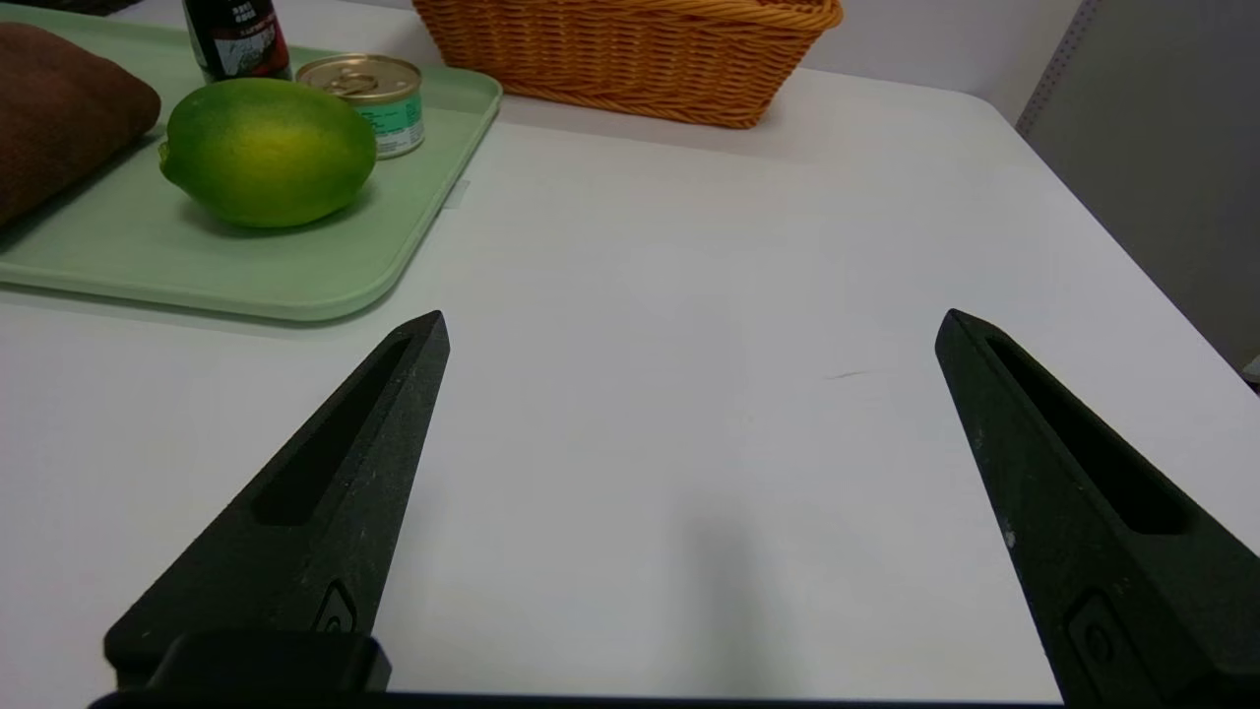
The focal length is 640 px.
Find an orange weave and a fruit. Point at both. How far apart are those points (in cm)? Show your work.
Orange weave: at (684, 60), depth: about 40.9 cm
Fruit: at (269, 149), depth: about 26.0 cm
Gap in the image plane: about 21.1 cm
Depth gap = 40.9 - 26.0 = 14.9 cm
Straight-line distance = sqrt(gap in the image plane^2 + depth gap^2) = sqrt(21.1^2 + 14.9^2) = 25.8 cm
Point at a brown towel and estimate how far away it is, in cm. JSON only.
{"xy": [81, 106], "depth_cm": 29.0}
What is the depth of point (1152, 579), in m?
0.065
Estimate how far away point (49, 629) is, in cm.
16.3
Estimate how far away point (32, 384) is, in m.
0.217
